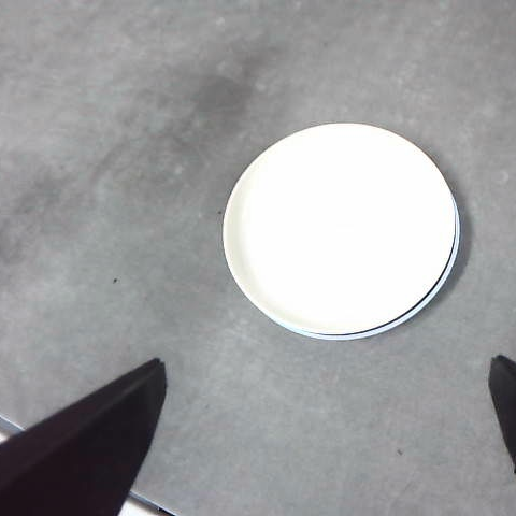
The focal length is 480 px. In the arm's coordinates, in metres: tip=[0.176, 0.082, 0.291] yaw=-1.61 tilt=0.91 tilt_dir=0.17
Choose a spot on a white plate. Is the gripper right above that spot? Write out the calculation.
White plate: pixel (342, 215)
Spot straight below the gripper: (420, 478)
Gap right in the picture ≈ -0.053 m
Gap up in the picture ≈ 0.225 m
Picture right, in the arm's axes = (cos(yaw), sin(yaw)) = (cos(-1.61), sin(-1.61)) = (-0.039, -0.999)
Picture up, in the arm's axes = (-sin(yaw), cos(yaw)) = (0.999, -0.039)
Move = gap right × picture right + gap up × picture up = -0.053 × (-0.039, -0.999) + 0.225 × (0.999, -0.039) = (0.227, 0.044) m
New position = tip + move = (0.176, 0.082) + (0.227, 0.044) = (0.403, 0.126) m
Distance to move = √(0.227² + 0.044²) = 0.231 m
Lined up (within 0.02 m)? 0.231 ≥ 0.02, so no
